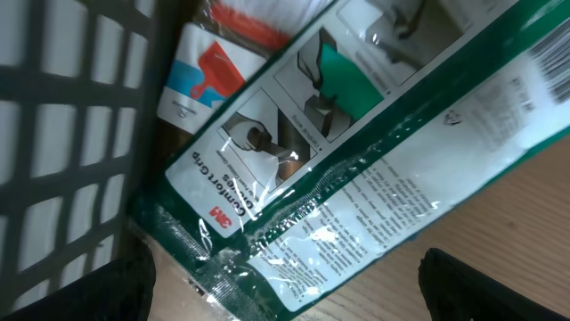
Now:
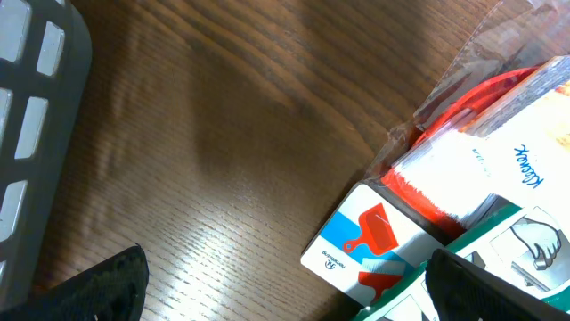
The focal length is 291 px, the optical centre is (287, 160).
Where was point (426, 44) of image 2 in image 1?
out of view
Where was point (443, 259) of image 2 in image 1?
on the gripper
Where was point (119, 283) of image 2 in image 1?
on the gripper
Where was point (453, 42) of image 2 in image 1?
out of view
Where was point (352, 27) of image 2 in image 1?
out of view
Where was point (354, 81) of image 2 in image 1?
out of view
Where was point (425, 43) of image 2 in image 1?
out of view
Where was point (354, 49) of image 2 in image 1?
out of view
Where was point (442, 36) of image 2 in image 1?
out of view
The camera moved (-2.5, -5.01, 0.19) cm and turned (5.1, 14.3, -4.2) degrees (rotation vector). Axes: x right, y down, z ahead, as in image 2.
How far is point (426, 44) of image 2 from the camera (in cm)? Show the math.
Match in image 1: out of view, so can't triangulate
Depth ≈ 18.4 cm
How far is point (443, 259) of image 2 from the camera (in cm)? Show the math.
Match in image 1: it moves with the camera, so can't triangulate
Depth ≈ 8.7 cm
